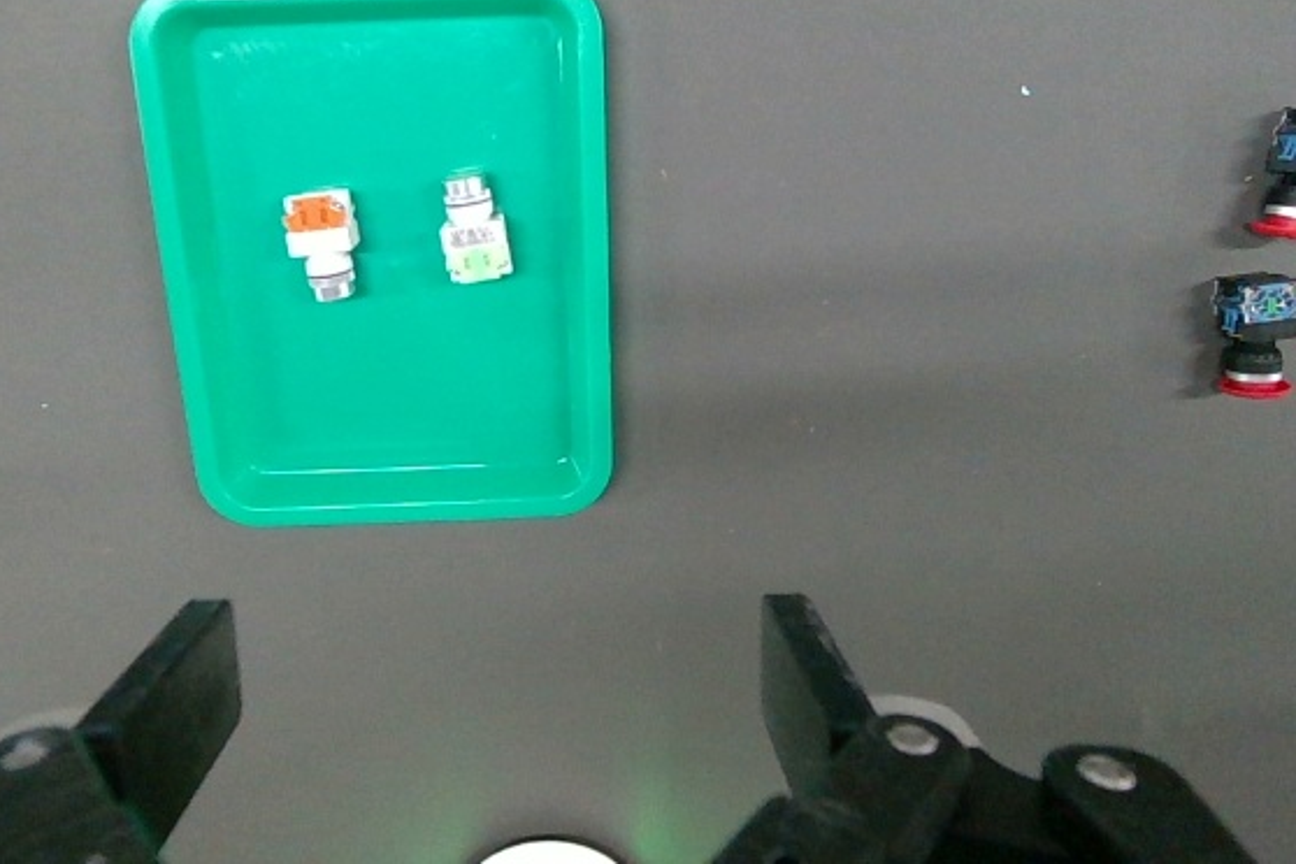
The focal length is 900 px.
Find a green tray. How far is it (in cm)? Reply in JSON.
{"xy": [426, 398], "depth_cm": 58.5}
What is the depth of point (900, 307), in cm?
57.4
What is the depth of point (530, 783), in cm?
67.0
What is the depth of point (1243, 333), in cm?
55.9
